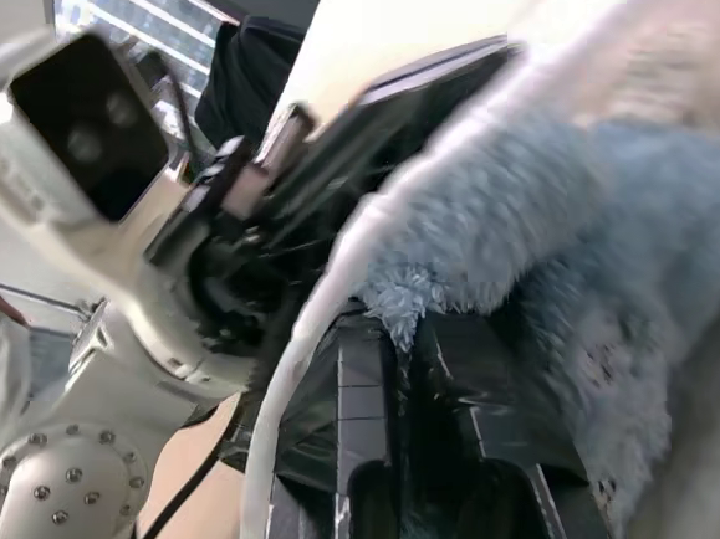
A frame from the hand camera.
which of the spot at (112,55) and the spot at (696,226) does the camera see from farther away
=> The spot at (112,55)
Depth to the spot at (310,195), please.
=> 100 mm
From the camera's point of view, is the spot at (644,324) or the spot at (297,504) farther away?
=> The spot at (644,324)
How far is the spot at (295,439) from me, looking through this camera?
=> 62 mm
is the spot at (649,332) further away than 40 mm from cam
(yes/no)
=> Yes
